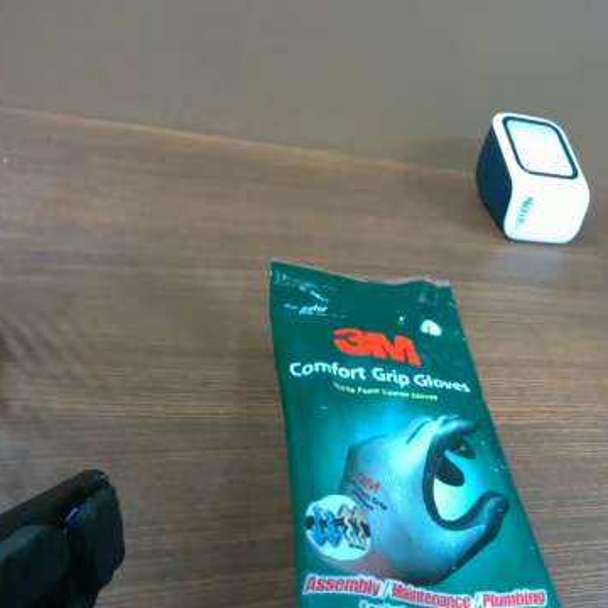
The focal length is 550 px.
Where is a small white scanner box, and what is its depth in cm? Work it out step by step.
Position in the image: (529, 178)
Opposite edges: (477, 178), (583, 178)
Apparent span = 583 − 477 = 106 px
Physical span ≈ 10.9 cm
Distance = focal length × physical span ÷ apparent span = 550 × 10.9 ÷ 106 = 56.6 cm
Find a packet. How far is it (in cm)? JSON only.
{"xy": [412, 529], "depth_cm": 25.0}
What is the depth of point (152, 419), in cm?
29.3
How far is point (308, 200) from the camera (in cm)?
51.8
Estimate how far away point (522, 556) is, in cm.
25.7
